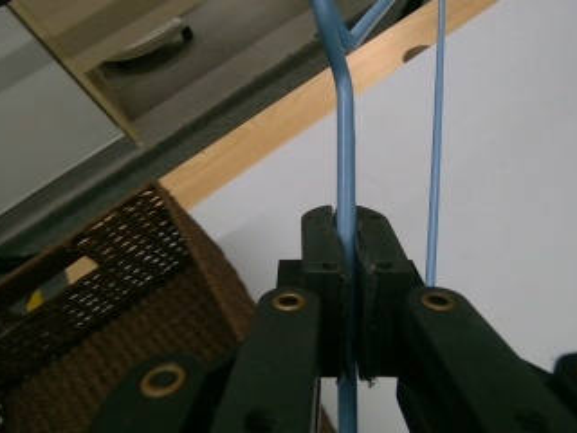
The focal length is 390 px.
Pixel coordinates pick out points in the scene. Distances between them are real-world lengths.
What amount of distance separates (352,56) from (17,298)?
485mm

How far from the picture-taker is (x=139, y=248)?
1.232ft

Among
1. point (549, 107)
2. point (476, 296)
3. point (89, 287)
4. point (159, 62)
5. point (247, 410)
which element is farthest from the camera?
point (159, 62)

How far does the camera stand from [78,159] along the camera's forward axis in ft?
4.49

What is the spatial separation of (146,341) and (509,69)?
0.50 metres

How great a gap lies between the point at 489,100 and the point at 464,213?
0.15 metres

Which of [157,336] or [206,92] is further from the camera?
[206,92]

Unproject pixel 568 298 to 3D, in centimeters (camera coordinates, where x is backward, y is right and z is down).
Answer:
(-30.8, 22.8, 6.7)

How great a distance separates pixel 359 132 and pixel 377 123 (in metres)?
0.02

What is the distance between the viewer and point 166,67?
1660mm

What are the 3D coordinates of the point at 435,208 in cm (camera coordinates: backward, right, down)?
(-37.1, 14.1, -0.8)

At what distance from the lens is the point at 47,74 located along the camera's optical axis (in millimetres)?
1166

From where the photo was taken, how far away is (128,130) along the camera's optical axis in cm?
141.4

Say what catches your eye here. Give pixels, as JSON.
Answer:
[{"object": "wire", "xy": [345, 181]}]

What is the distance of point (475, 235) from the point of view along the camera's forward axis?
35.6 centimetres

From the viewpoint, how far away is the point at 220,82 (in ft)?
4.97

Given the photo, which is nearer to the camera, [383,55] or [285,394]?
[285,394]

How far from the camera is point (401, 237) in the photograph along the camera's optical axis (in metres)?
0.38
